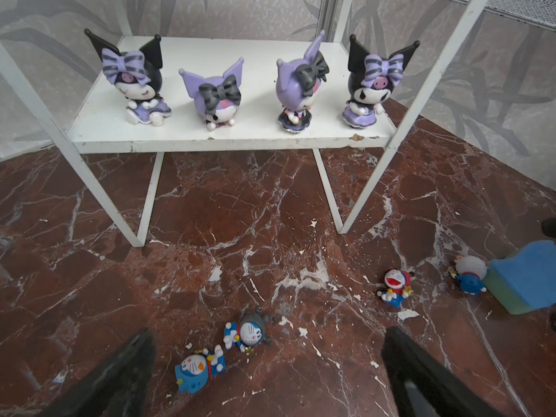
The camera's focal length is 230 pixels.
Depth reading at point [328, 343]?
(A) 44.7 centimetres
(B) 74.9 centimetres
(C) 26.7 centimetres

C

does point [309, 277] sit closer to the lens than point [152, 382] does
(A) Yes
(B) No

B

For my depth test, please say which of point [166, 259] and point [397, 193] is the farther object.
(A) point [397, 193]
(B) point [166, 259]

A

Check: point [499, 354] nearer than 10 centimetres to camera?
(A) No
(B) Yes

A

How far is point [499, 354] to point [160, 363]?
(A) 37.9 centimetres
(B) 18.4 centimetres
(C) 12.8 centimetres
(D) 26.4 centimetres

A

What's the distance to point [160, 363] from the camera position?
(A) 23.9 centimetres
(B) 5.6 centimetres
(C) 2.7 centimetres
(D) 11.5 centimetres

A

